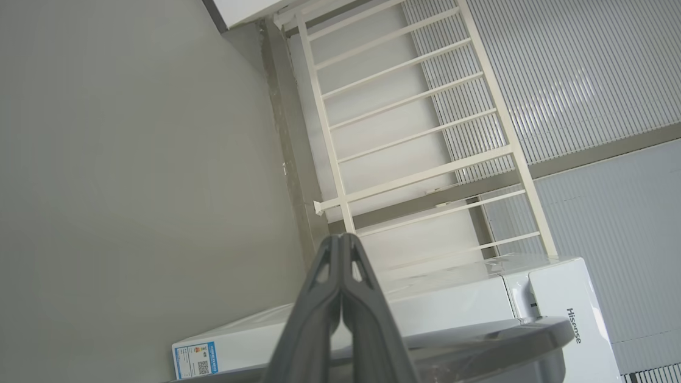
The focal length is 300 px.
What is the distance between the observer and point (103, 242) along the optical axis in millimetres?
557

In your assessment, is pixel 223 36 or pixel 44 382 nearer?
pixel 44 382

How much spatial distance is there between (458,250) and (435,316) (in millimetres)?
724

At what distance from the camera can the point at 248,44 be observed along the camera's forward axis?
141.0 centimetres

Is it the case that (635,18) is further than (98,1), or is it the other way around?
(635,18)

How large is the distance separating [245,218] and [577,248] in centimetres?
115.5

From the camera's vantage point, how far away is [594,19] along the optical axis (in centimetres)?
107.0

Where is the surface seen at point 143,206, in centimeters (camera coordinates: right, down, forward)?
(-43.5, 3.4, 65.6)

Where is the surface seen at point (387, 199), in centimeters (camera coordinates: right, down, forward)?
(19.3, 3.5, 122.8)

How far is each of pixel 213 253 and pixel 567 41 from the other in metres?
1.472

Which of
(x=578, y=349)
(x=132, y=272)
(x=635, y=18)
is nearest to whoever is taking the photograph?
(x=578, y=349)

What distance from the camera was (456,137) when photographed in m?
1.179

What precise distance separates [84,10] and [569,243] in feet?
5.140

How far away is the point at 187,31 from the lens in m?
0.984

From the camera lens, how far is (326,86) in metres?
1.418

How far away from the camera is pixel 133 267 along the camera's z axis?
598mm

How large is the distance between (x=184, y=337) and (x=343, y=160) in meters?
0.892

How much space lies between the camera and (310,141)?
4.782ft

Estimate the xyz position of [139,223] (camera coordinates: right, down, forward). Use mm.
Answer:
(-431, 68, 637)

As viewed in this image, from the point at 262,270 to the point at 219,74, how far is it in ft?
2.393

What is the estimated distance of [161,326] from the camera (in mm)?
613

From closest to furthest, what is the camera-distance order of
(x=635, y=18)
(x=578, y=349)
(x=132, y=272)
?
(x=578, y=349), (x=132, y=272), (x=635, y=18)

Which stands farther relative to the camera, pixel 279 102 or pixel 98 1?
pixel 279 102
